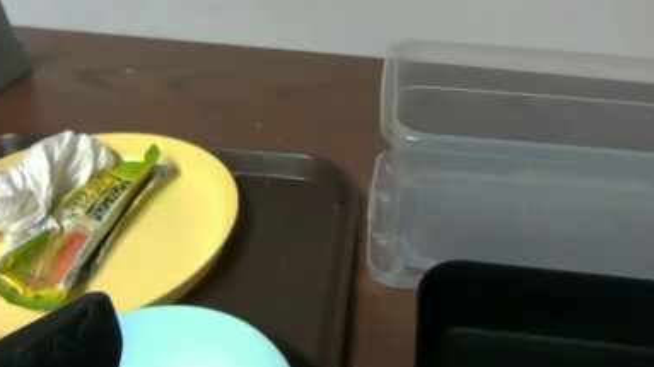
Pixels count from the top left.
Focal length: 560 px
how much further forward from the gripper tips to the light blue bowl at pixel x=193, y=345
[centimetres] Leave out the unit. 11.1
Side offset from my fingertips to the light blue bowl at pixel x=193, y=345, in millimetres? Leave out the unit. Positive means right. -83
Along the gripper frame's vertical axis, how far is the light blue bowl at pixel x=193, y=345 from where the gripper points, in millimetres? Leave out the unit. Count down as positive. 113
